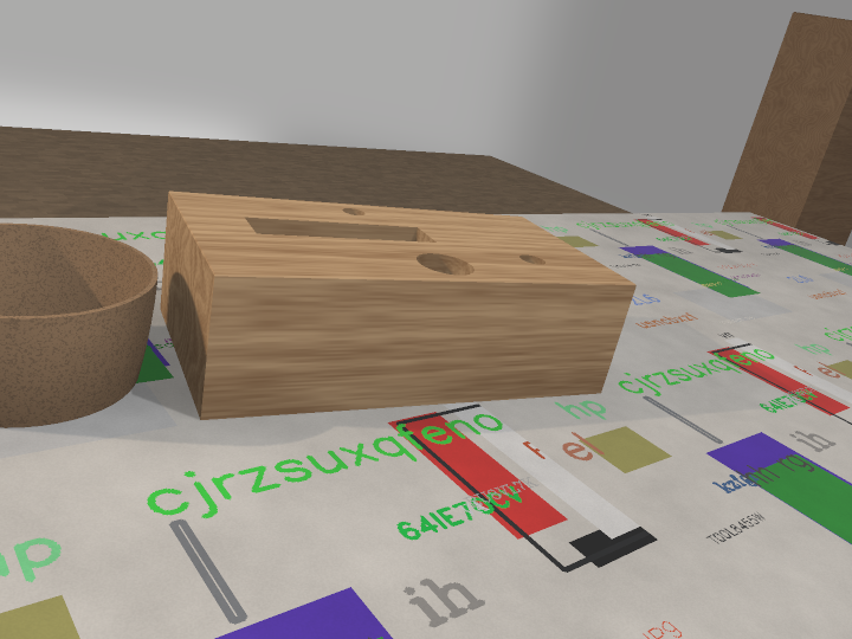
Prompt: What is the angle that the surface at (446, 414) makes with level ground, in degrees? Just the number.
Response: 0

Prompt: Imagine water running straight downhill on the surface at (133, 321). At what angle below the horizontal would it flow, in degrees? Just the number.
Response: 86

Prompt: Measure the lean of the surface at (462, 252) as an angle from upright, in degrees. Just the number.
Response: 89

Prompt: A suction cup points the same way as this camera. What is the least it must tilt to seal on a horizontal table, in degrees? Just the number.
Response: 68

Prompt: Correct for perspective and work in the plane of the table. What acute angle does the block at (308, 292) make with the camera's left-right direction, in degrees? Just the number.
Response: 26

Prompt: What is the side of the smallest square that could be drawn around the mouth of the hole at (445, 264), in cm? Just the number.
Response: 3

